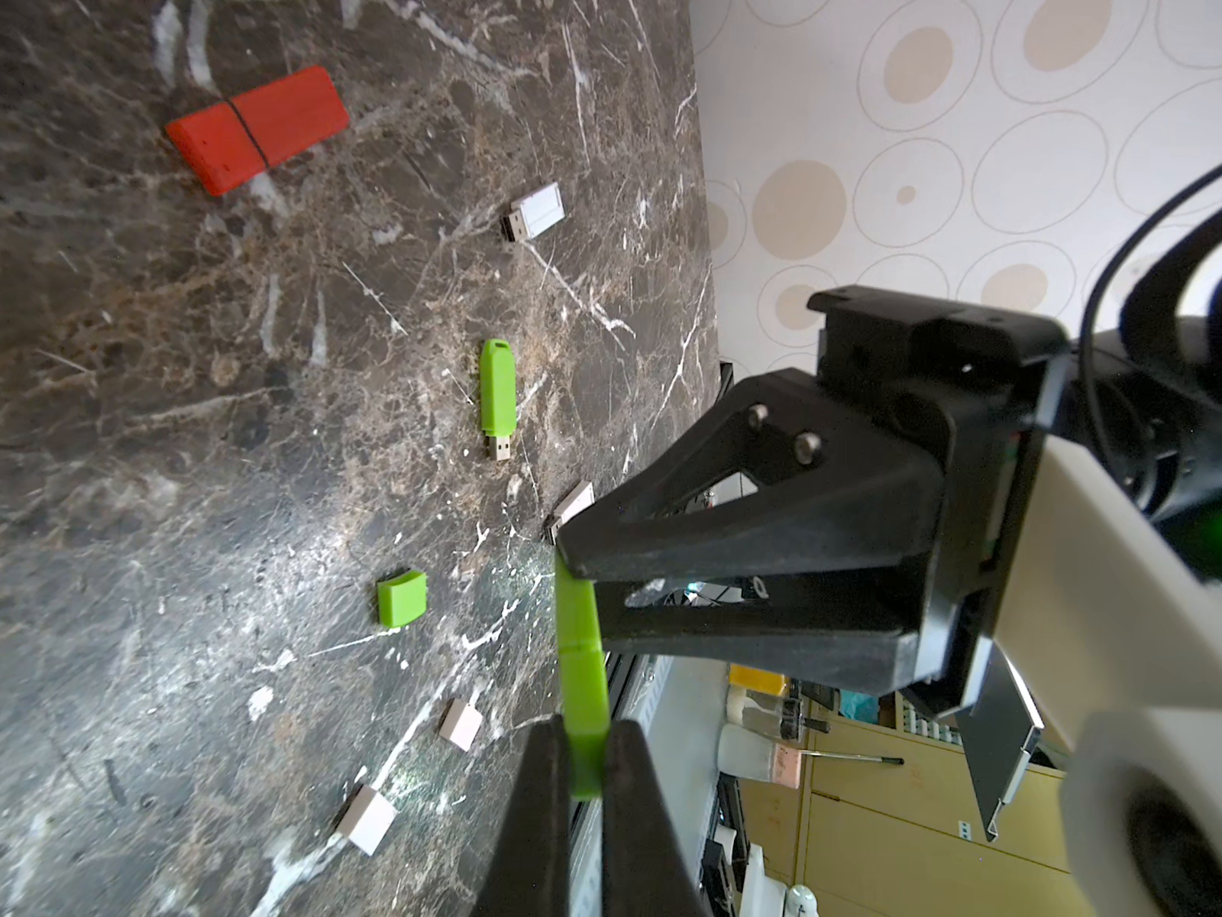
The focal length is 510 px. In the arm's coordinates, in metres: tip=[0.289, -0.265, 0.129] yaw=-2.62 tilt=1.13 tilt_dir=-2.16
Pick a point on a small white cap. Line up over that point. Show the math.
Small white cap: at (368, 819)
Where the gripper would land: (222, 633)
Offset right in the picture ≈ 0.045 m
Offset up in the picture ≈ -0.081 m
Picture right, in the arm's axes = (cos(yaw), sin(yaw)) = (cos(-2.62), sin(-2.62)) = (-0.867, -0.498)
Picture up, in the arm's axes = (-sin(yaw), cos(yaw)) = (0.498, -0.867)
Move = offset right × picture right + offset up × picture up = 0.045 × (-0.867, -0.498) + (-0.081) × (0.498, -0.867) = (-0.079, 0.048) m
New position = tip + move = (0.289, -0.265) + (-0.079, 0.048) = (0.210, -0.217) m
Length of the move = √((-0.079)² + 0.048²) = 0.092 m
Lined up already (within 0.02 m)? 0.092 ≥ 0.02, so no
